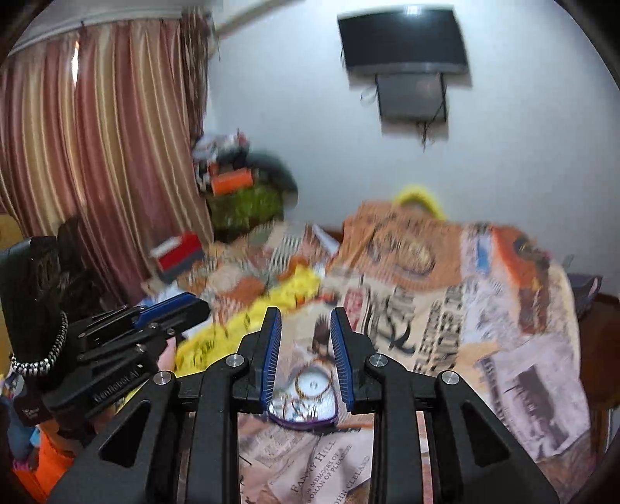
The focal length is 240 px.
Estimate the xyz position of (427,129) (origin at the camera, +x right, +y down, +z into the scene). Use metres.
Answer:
(0.722, -0.732, 1.097)

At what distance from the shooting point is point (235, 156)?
1487 millimetres

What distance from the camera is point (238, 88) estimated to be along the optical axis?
1.600 metres

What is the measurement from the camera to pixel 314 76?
1.272 meters

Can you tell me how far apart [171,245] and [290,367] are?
40.49 inches

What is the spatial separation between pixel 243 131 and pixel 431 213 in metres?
1.592

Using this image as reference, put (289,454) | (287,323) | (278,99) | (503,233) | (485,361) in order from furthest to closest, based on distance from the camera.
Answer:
(278,99) > (503,233) > (287,323) > (485,361) > (289,454)

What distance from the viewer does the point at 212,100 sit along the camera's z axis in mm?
1794

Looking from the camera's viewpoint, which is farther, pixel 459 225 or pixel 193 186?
pixel 193 186

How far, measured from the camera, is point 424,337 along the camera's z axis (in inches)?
14.29

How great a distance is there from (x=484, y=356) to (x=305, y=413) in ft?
0.921

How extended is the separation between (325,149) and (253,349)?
64.53 inches

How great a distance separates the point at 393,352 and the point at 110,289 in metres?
1.850

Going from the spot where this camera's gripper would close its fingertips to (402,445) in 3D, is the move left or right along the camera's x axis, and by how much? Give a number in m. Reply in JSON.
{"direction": "right", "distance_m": 0.024}

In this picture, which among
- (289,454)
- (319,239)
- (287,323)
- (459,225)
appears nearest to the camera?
(289,454)

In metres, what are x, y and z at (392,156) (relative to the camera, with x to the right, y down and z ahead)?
(0.554, -0.617, 1.304)

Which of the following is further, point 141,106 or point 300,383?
point 141,106

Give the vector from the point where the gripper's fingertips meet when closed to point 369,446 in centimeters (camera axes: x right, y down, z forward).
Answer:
(7.7, 18.2, 7.5)

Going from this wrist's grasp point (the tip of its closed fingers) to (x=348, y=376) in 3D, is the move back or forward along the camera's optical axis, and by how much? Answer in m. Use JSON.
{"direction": "back", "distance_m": 0.053}

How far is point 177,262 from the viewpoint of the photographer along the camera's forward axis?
44.42 inches

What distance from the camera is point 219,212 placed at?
1729mm

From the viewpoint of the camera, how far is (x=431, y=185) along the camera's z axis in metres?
1.257

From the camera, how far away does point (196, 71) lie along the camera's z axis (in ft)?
4.884

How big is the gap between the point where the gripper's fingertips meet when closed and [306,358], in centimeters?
28.0

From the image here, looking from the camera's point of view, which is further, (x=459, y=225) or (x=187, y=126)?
(x=187, y=126)

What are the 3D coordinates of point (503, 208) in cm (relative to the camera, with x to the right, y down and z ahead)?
(120.5, -28.9, 103.5)

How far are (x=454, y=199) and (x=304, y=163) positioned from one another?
3.499ft
